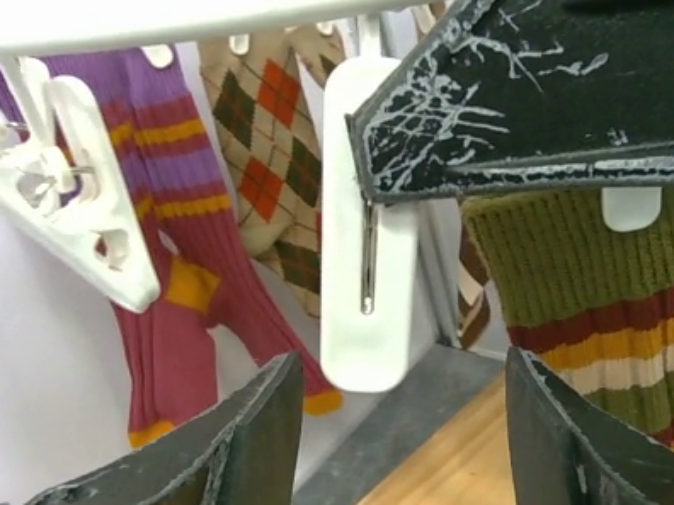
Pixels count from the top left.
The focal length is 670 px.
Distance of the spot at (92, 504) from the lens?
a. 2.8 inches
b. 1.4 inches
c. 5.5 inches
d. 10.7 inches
a. 2.8 inches
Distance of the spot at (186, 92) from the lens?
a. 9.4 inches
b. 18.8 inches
b. 18.8 inches
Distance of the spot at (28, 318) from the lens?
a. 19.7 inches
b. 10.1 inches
a. 19.7 inches
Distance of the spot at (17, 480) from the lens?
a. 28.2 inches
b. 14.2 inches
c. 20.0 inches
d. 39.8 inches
c. 20.0 inches
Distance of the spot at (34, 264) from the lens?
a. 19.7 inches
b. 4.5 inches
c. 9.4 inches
a. 19.7 inches
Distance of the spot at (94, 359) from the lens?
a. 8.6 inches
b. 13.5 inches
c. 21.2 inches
c. 21.2 inches
